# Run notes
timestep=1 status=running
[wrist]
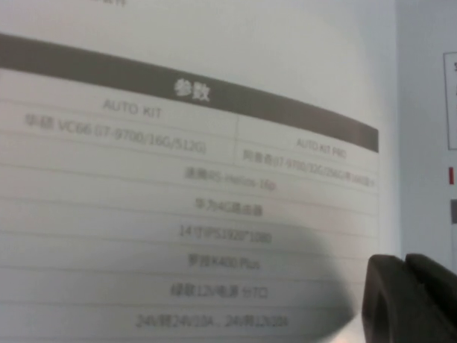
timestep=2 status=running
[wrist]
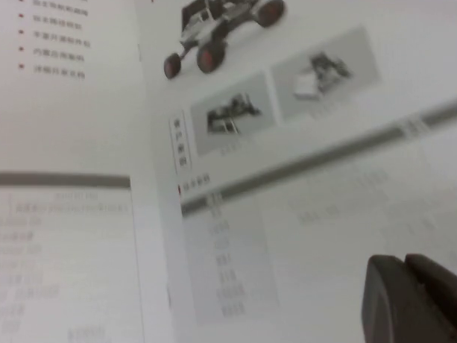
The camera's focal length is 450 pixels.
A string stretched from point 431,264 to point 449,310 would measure 18 millimetres.
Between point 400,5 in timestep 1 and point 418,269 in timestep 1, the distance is 96 millimetres.
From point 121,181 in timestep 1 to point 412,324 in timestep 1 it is 71 millimetres.
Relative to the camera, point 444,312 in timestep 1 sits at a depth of 87 millimetres.
